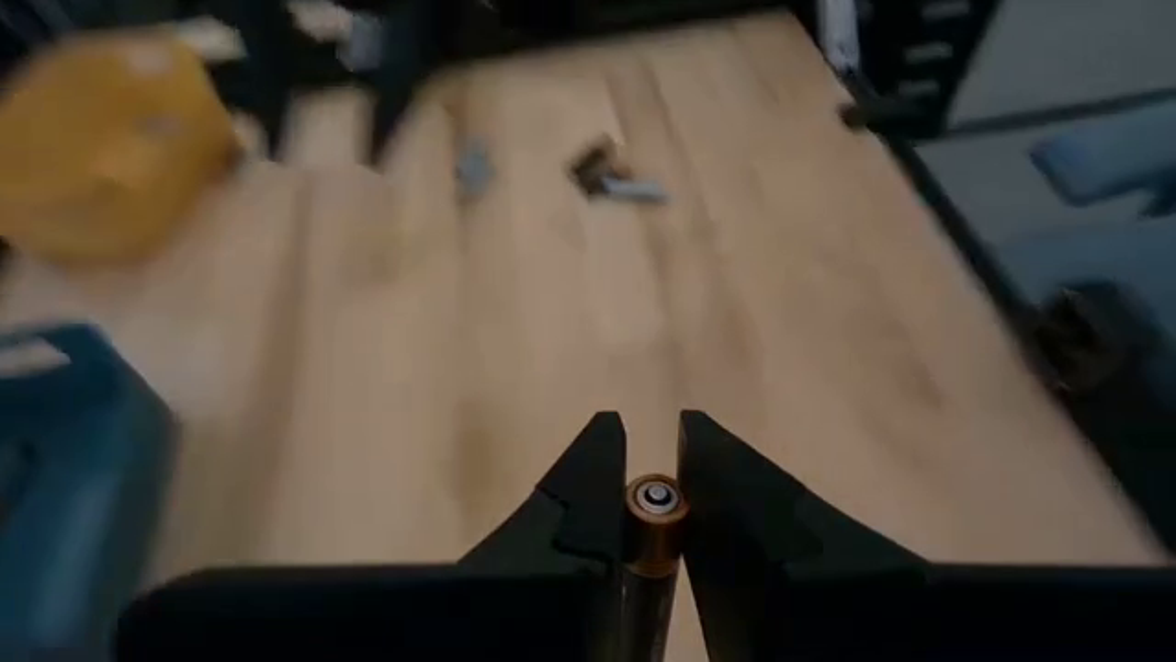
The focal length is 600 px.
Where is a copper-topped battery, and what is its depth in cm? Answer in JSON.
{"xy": [655, 504], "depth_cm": 9.1}
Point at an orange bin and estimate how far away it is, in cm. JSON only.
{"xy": [116, 125], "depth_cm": 56.2}
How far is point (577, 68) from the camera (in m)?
0.555
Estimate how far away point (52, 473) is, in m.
0.361
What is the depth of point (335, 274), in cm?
43.6
